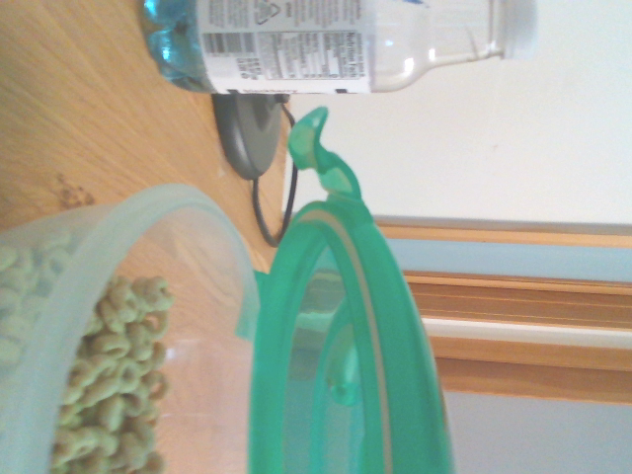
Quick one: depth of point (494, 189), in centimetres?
78 centimetres.
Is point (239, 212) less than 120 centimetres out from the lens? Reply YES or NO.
YES.
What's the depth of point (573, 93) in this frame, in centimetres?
59 centimetres.
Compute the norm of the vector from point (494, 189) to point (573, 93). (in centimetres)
21 centimetres.
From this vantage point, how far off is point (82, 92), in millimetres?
262 millimetres.
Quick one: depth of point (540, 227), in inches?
34 inches.
